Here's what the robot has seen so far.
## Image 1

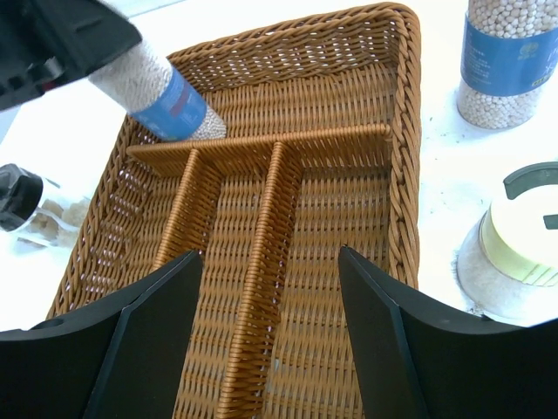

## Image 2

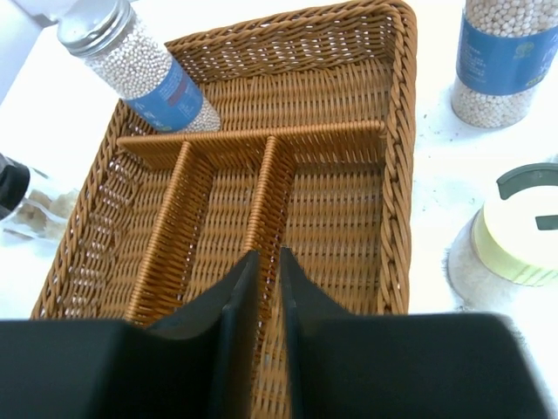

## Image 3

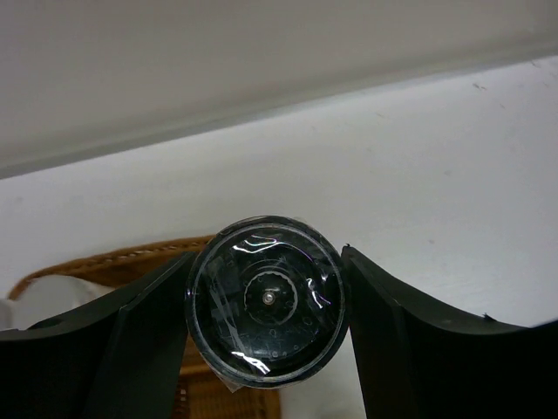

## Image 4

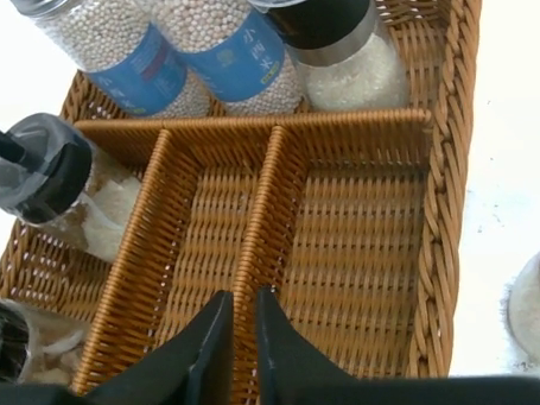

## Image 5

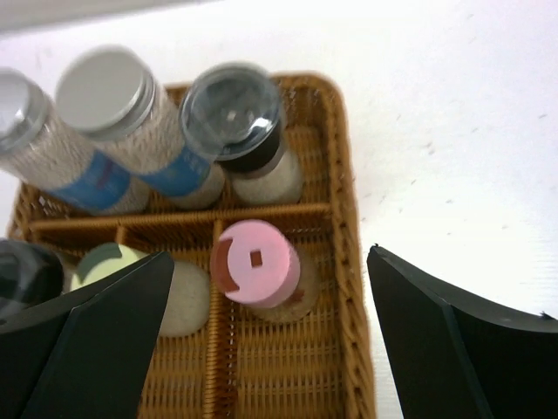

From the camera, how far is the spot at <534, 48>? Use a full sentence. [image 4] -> The depth of the spot at <534, 48> is 0.304 metres.
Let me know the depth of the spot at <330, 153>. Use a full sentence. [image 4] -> The spot at <330, 153> appears at a camera distance of 0.296 metres.
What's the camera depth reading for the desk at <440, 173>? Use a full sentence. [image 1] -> The desk at <440, 173> is at a depth of 0.271 metres.
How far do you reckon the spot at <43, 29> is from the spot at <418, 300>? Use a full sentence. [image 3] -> The spot at <418, 300> lies at a distance from the spot at <43, 29> of about 0.437 metres.
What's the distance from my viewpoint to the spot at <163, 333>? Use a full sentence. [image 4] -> The spot at <163, 333> appears at a camera distance of 0.307 metres.
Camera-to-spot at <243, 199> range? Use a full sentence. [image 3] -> The scene depth at the spot at <243, 199> is 0.440 metres.
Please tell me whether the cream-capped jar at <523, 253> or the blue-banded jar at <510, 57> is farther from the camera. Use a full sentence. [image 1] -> Of the cream-capped jar at <523, 253> and the blue-banded jar at <510, 57>, the one with the larger depth is the blue-banded jar.
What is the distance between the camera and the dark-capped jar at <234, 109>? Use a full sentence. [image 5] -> Measured from the camera, the dark-capped jar at <234, 109> is 0.198 metres away.
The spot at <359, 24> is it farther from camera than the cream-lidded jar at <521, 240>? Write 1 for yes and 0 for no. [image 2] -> 1
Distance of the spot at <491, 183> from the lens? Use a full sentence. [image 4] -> The depth of the spot at <491, 183> is 0.277 metres.
